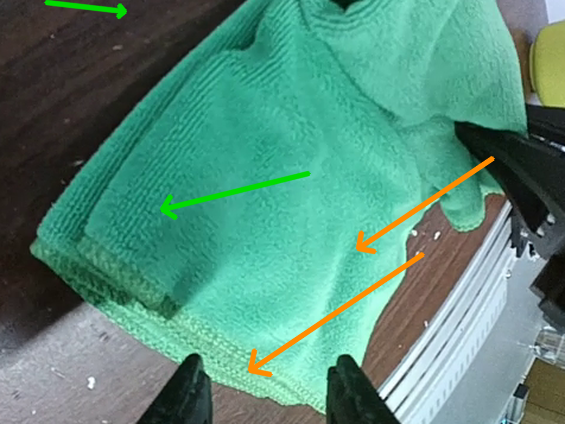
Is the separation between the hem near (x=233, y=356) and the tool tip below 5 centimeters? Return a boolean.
True
